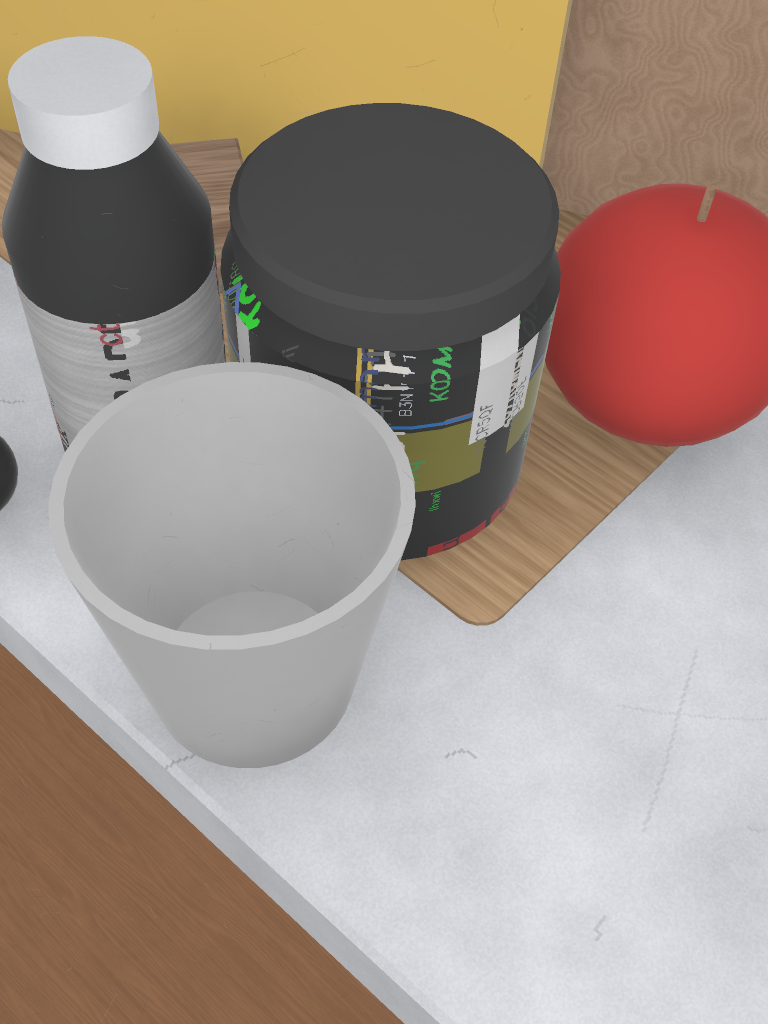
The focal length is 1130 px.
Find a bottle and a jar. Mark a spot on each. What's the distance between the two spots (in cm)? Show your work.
Bottle: at (105, 230), depth ≈ 24.8 cm
Jar: at (404, 289), depth ≈ 24.0 cm
Offset across the image ≈ 6.7 cm
Depth offset = 24.8 − 24.0 = 0.8 cm
Distance = √(offset across the image² + depth offset²) = √(6.7² + 0.8²) = 6.7 cm
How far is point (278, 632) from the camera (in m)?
0.211
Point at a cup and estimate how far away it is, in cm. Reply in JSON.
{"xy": [236, 549], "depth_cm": 29.0}
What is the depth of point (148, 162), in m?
0.248
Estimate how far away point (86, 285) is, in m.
0.253
